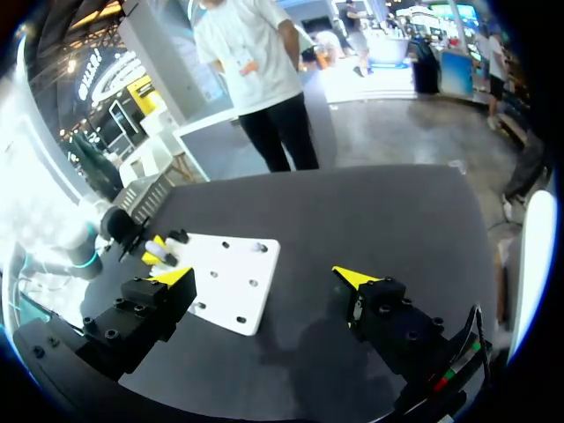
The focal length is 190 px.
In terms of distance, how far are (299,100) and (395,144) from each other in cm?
112.5

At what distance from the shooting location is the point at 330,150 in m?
1.473

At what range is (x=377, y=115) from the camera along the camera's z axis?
5.668 feet

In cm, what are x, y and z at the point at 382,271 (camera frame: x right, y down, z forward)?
(15.1, 8.9, 20.8)

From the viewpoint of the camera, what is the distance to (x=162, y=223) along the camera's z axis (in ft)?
1.591

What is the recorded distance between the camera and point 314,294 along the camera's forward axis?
229 millimetres

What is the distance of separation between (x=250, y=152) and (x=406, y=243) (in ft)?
6.569

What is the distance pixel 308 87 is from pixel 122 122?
216.07 inches

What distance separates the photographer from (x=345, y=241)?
263mm

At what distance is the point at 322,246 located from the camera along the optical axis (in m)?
0.272

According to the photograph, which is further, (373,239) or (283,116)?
(283,116)

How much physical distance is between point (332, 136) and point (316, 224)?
1.470 m

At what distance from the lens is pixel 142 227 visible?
36.0 centimetres

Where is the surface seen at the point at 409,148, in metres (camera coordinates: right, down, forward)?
(1.210, -0.500, 1.246)

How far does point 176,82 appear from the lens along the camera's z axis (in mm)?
2228

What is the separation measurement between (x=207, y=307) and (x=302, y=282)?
0.531 feet

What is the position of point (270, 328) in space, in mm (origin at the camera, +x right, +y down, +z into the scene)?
(0, 168, 216)

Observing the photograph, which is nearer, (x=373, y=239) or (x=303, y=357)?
(x=303, y=357)

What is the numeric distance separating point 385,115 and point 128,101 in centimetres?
600.1

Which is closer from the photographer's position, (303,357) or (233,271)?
(303,357)

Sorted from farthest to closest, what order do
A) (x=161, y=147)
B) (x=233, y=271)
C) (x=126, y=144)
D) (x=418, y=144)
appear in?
(x=126, y=144)
(x=161, y=147)
(x=418, y=144)
(x=233, y=271)

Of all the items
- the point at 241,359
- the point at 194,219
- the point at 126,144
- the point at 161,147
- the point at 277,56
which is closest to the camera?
the point at 241,359

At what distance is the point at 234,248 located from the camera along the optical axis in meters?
0.325
